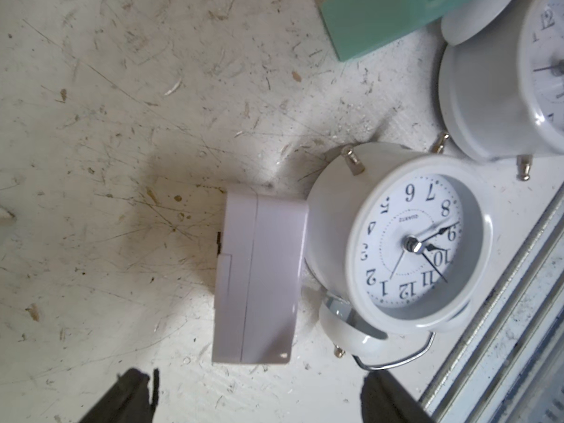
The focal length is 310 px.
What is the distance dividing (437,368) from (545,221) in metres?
0.121

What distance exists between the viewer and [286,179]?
169 millimetres

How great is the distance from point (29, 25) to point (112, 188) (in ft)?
0.234

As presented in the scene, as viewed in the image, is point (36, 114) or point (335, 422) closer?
point (36, 114)

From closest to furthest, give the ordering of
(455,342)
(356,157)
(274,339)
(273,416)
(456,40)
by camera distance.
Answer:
1. (274,339)
2. (356,157)
3. (456,40)
4. (273,416)
5. (455,342)

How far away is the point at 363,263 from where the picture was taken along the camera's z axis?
150 millimetres

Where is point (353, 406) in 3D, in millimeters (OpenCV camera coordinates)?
(45, 116, 206)

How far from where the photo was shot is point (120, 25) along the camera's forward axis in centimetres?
13.4

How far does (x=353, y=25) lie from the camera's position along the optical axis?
0.144m

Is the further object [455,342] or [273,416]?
[455,342]

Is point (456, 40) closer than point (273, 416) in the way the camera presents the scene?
Yes

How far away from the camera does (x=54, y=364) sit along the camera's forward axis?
0.478 ft

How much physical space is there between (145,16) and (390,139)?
140 millimetres

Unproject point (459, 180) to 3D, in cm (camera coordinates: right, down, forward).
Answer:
(7.7, -1.3, 14.5)

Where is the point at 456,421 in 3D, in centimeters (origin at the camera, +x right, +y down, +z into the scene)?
(12.1, 13.8, 23.2)

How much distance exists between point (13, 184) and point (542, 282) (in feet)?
1.072

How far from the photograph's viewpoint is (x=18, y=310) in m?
0.137

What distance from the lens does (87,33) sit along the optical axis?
0.131 meters

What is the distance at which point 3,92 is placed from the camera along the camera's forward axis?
0.124m

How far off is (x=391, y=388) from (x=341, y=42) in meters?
0.142

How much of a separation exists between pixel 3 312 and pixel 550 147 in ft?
0.889

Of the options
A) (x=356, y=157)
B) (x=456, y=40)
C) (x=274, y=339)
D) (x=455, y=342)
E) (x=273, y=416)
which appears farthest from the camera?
(x=455, y=342)

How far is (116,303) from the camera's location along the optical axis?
151 millimetres
